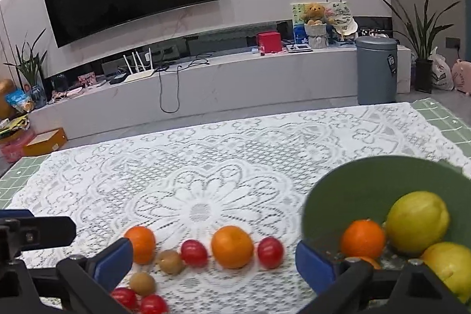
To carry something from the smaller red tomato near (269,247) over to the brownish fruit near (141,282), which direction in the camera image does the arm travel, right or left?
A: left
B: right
A
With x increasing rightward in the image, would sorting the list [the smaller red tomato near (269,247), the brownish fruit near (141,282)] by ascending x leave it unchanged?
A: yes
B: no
B
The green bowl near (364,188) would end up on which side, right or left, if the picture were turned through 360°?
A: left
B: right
B
